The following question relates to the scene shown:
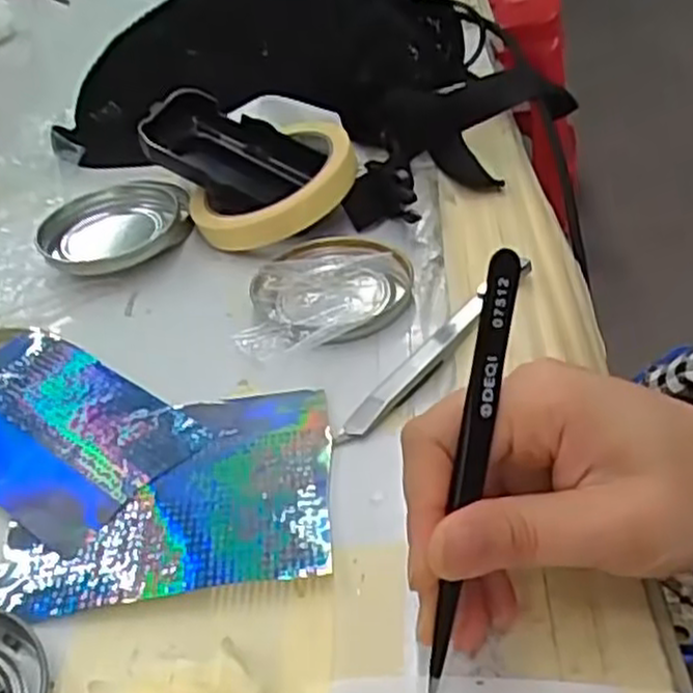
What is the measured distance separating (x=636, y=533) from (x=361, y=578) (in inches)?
3.73

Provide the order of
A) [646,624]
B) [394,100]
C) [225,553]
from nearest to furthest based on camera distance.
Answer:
1. [646,624]
2. [225,553]
3. [394,100]

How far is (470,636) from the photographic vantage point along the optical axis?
9.41 inches

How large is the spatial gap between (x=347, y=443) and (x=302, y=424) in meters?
0.021

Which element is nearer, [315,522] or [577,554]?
[577,554]

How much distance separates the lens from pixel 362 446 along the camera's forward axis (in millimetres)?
321

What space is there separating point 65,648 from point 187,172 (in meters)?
0.278

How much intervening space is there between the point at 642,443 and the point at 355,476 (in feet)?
0.381

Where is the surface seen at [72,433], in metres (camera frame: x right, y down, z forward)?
(-0.114, 0.036, 0.336)

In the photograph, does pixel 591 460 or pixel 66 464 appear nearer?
pixel 591 460

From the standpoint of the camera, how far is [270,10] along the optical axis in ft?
1.796

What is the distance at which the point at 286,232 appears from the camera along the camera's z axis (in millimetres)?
436

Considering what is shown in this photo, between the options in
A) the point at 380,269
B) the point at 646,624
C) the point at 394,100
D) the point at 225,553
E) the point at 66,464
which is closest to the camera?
the point at 646,624

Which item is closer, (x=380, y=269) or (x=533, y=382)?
(x=533, y=382)

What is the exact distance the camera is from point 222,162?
485 mm

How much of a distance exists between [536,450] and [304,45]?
400 mm

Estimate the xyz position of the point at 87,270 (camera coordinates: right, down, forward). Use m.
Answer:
(-0.139, -0.041, 0.437)

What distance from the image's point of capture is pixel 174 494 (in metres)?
0.306

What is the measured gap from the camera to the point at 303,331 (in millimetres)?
371

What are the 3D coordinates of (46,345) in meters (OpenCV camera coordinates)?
(-0.141, 0.000, 0.380)

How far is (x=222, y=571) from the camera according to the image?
272 mm

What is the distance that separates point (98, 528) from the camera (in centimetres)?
29.8

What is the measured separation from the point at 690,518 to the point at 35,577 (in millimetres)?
222
